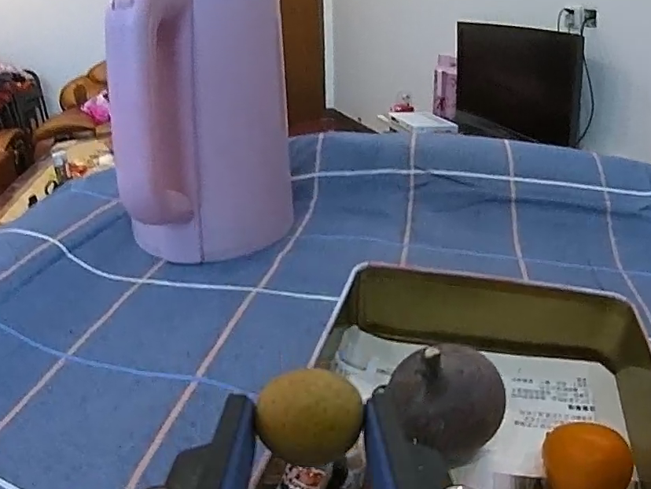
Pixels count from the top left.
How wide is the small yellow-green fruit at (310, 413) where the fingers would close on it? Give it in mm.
The real-world width of the small yellow-green fruit at (310, 413) is close to 25 millimetres.
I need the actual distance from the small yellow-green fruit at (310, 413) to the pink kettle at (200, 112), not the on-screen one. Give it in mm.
From the small yellow-green fruit at (310, 413) to the pink kettle at (200, 112) it is 247 millimetres.
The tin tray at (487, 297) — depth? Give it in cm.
Along the camera's viewing axis, the tin tray at (487, 297) is 23.3 centimetres out.
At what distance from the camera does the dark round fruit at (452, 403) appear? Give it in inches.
The dark round fruit at (452, 403) is at a depth of 6.6 inches.
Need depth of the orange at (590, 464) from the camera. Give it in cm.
The range from the camera to the orange at (590, 464) is 14.6 centimetres.
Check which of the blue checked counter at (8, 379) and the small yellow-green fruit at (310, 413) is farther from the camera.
For the blue checked counter at (8, 379) versus the small yellow-green fruit at (310, 413), the deeper object is the blue checked counter.
